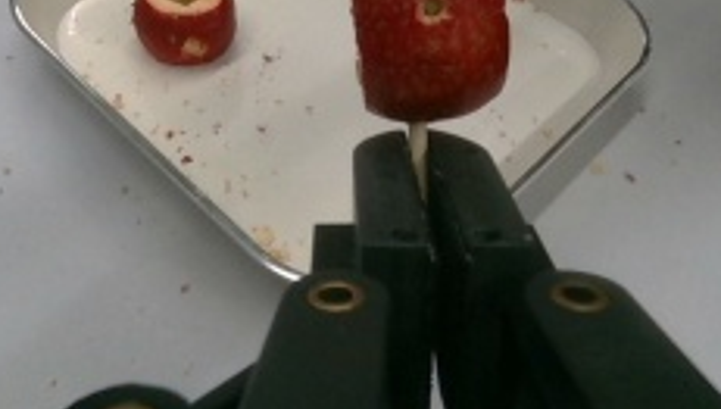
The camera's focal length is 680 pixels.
For the log: distance between point [432, 266] and the white tray located at [600, 23]? Use cm. Number only. Answer: 17.3
in the picture how much farther away the white tray located at [600, 23] is than point [210, 273]
Use cm. Number only. Answer: 5.8
What is the depth value of point [681, 57]? Use cm. Number only. Answer: 23.0
Hey, which is nearer the camera, point [603, 291] or point [123, 188]? Answer: point [603, 291]
Of the two, point [432, 266] and point [73, 251], which is closest to the camera? Answer: point [432, 266]
Report the depth value at point [216, 135]. Use cm. Number only. Answer: 18.1
